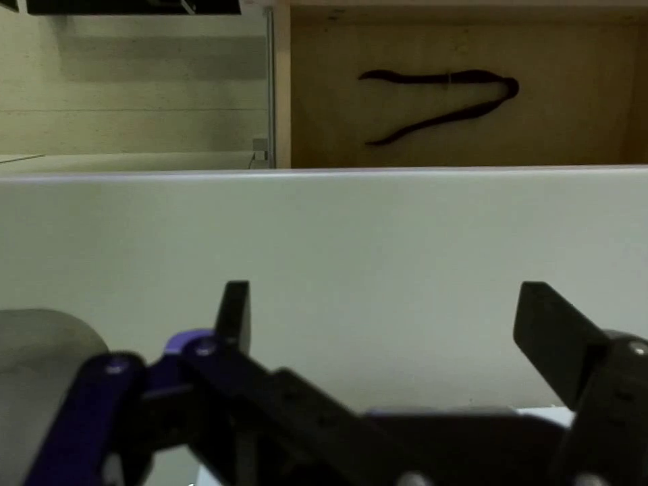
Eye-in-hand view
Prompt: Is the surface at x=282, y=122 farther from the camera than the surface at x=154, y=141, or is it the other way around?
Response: The surface at x=154, y=141.

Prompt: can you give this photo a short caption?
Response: a robot gripper hovers near an open wooden drawer with a dark v-shaped tool inside.

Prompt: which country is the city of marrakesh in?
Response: morocco

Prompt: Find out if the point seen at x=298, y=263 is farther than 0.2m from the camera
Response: Yep.

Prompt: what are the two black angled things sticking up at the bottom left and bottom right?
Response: they're the fingers of the gripper.

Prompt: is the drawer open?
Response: yes, it's open

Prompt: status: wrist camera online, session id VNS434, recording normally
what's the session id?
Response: VNS434

